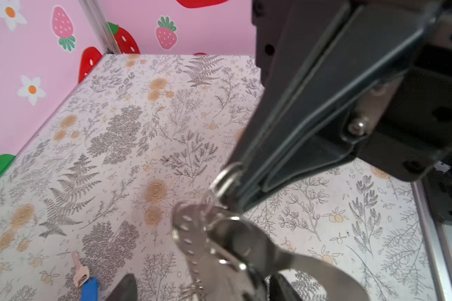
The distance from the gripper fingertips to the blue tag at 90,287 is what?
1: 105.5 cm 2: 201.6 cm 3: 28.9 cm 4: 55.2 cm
3
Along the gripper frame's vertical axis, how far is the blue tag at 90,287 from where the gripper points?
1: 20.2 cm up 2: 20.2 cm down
2
